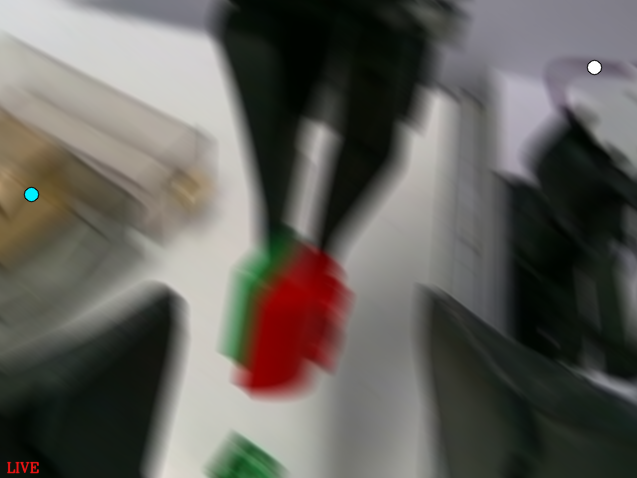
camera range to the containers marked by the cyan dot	0.44 m
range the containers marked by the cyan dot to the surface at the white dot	0.61 m
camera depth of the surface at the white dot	0.68 m
